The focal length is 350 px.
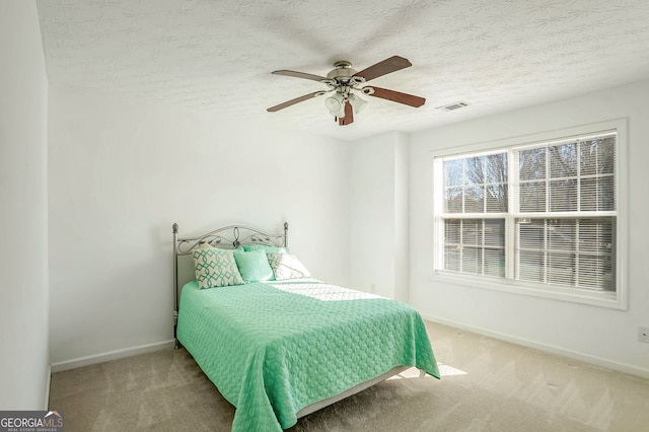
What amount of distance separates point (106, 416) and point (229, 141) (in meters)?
2.81

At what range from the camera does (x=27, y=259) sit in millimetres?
1521

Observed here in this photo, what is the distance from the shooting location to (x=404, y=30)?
7.13ft

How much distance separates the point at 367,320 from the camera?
8.03 ft

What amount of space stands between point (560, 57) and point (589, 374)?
261 cm

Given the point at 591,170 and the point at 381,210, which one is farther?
the point at 381,210

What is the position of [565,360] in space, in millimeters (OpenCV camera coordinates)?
(2268, 1361, 3250)

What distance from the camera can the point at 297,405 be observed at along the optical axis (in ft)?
6.65

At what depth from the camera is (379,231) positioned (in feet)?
15.7

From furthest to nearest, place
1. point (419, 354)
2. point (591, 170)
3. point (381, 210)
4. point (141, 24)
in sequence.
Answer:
point (381, 210) > point (591, 170) > point (419, 354) > point (141, 24)

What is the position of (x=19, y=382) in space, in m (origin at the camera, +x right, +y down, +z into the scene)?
(-1.10, 0.60, 1.24)

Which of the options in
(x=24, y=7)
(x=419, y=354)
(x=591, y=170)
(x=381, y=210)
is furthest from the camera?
(x=381, y=210)

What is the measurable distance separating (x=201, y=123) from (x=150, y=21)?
5.84 ft

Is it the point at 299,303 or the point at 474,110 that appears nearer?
the point at 299,303

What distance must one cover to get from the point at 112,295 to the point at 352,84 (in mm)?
2888

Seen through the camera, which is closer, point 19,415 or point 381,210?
point 19,415

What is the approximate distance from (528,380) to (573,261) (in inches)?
52.6

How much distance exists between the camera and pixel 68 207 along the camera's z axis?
3.03m

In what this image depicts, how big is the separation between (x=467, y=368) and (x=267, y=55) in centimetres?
308

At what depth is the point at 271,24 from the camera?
2094 mm

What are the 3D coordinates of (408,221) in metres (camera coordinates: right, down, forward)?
(1.15, 0.08, 4.76)

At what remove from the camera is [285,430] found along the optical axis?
216 centimetres

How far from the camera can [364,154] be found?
5.05 metres
